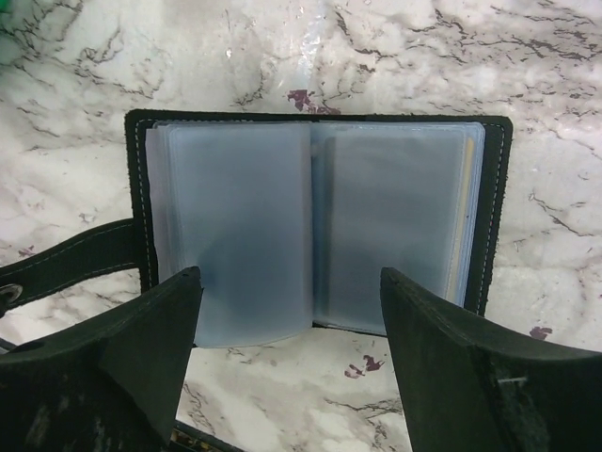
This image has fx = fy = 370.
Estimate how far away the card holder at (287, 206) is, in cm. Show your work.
True size ≈ 14.7 cm
Edge pixels: (139, 227), (495, 234)
Apparent size = sqrt((495 - 139)^2 + (234 - 227)^2) = 356 px
Distance from the camera = focal length * true size / apparent size = 370 * 14.7 / 356 = 15.3 cm
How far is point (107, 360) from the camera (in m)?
0.079
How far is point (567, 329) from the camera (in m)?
0.162
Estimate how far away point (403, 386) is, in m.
0.115
